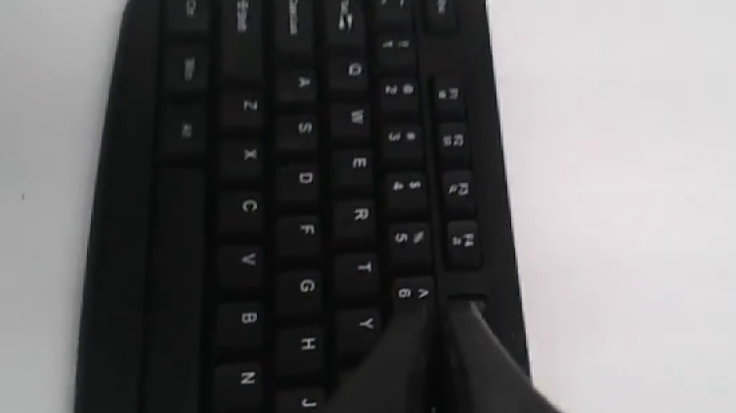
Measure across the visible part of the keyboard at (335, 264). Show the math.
True size ≈ 14.6 cm
Edge pixels: (87, 263), (515, 265)
Size in the image = sqrt((515 - 87)^2 + (265 - 263)^2) = 428 px
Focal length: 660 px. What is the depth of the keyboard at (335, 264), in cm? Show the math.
Depth = focal length * true size / size in the image = 660 * 14.6 / 428 = 22.5 cm
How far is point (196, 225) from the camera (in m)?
0.223
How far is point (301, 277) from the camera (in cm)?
22.2
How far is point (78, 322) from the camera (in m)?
0.226
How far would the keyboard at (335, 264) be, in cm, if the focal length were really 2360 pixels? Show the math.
Depth = focal length * true size / size in the image = 2360 * 14.6 / 428 = 80.5 cm
